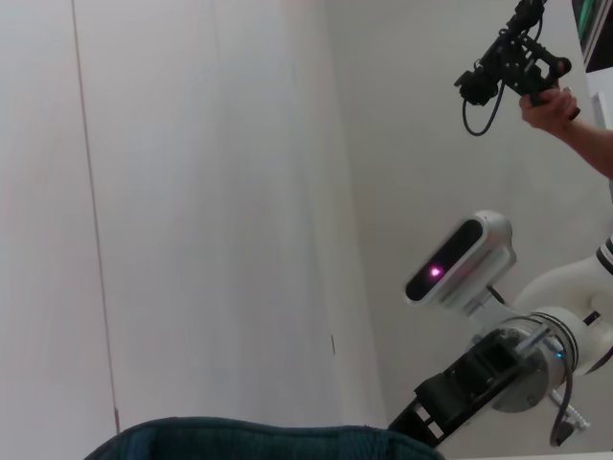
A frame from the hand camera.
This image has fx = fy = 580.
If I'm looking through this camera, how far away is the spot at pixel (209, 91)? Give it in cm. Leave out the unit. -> 94.7
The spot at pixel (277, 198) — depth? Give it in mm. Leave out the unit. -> 1139
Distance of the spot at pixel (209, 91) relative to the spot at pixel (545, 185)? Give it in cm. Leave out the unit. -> 94.3
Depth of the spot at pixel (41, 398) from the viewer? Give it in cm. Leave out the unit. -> 53.5
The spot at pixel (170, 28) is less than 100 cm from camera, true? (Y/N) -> Y
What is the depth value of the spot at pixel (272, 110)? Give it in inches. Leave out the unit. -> 47.1
